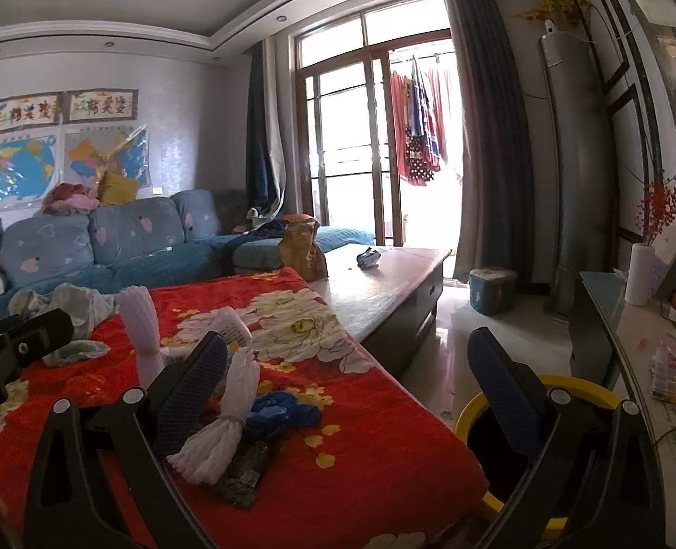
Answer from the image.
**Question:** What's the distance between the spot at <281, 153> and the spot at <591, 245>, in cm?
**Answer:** Close to 276.2 centimetres.

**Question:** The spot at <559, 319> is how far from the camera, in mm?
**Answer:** About 1398 millimetres from the camera.

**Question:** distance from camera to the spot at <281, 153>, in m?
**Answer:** About 2.770 metres.

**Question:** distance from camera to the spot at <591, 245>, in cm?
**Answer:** Close to 124.0 centimetres.

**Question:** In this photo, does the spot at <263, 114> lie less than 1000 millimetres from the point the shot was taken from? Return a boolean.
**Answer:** false

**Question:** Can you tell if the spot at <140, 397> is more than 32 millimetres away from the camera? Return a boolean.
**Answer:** true

